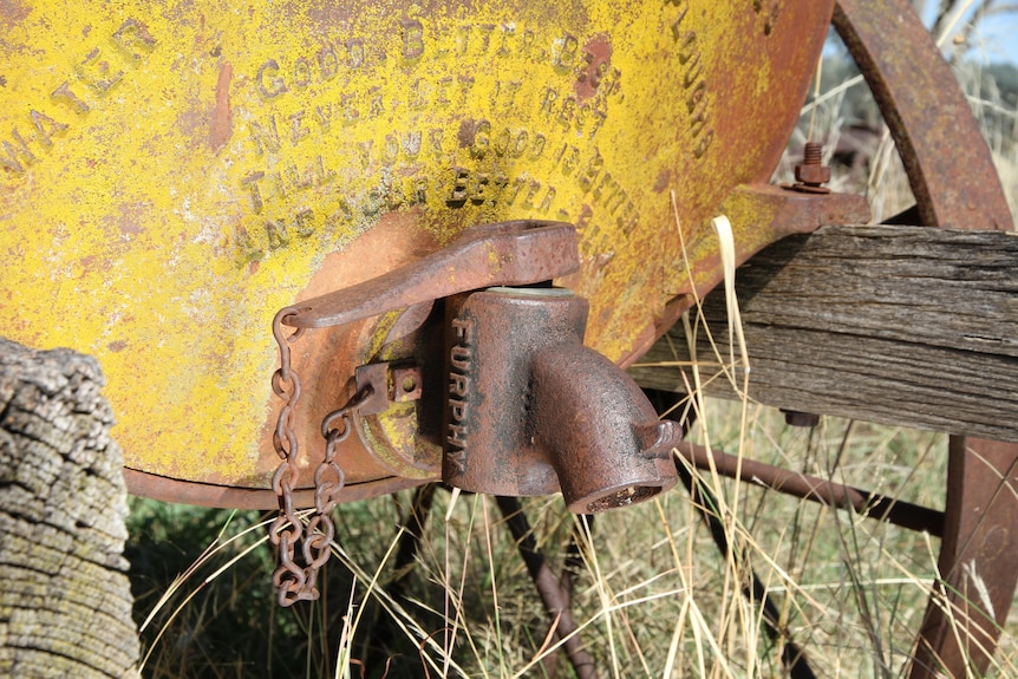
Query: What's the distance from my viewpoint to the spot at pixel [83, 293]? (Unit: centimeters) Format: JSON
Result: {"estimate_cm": 108.8}
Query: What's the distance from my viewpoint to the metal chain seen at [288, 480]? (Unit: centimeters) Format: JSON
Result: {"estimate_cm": 117.3}
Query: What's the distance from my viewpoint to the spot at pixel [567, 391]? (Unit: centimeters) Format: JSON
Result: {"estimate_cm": 113.1}
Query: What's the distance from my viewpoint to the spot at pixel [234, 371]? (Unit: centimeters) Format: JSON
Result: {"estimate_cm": 116.4}
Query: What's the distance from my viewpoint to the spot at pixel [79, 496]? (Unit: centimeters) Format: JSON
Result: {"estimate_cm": 87.9}
